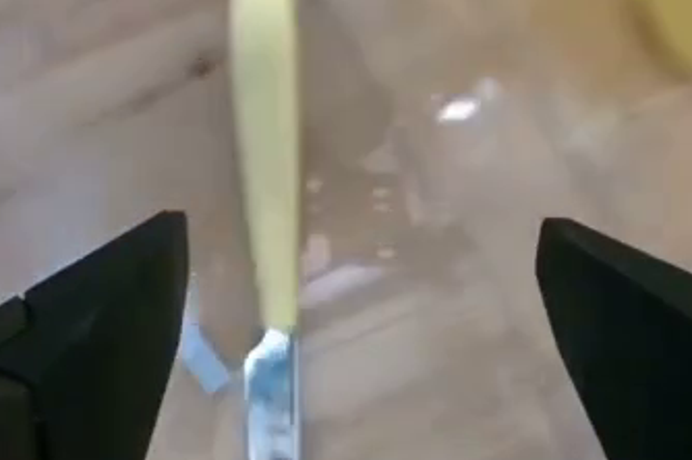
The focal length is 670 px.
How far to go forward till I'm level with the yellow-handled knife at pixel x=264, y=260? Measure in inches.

Approx. 3.6 inches.

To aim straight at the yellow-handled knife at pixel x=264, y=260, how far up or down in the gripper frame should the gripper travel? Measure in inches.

Down: 2.1 inches.

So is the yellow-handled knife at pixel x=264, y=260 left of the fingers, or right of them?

Left.

